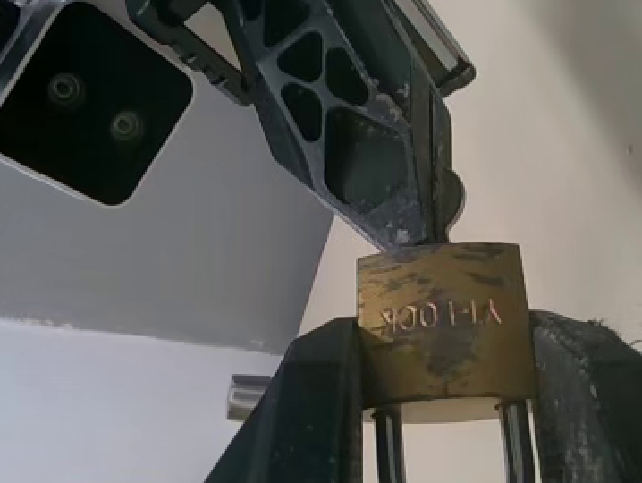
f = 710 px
Can you estimate how far the surface at (176,101) is from the brass padlock @ (444,322)? -> around 10.6 cm
Depth comparison between the surface at (403,301) and the surface at (136,99): which is farther? -> the surface at (136,99)
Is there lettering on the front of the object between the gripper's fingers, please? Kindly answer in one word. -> Yes
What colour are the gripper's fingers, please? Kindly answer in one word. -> Black
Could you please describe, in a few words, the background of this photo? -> Plain, pale and grey surfaces
What's the depth to the brass padlock @ (444,322)? -> around 9.4 cm
